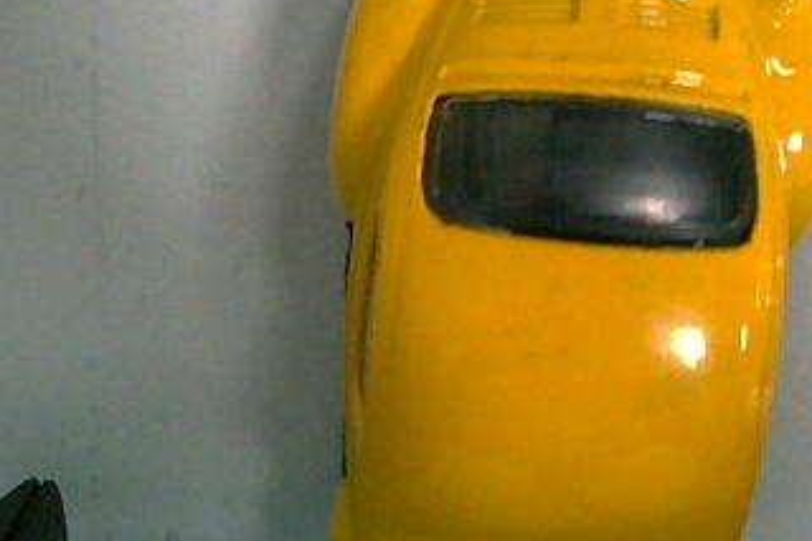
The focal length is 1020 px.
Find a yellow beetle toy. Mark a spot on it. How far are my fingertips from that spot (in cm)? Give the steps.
Where the fingertips would meet: at (453, 487), depth ≈ 10.2 cm
Yellow beetle toy: at (569, 387), depth ≈ 7.8 cm
Ahead = object depth - fingertip depth = 7.8 - 10.2 = -2.4 cm
Right of the fingertips ≈ 0.7 cm
Down from the fingertips ≈ -1.3 cm
Distance = √(ahead² + right² + down²) = √((-2.4)² + 0.7² + (-1.3)²) = 2.8 cm
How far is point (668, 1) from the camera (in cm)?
8.0
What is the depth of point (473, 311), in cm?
7.9
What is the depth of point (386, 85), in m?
0.09
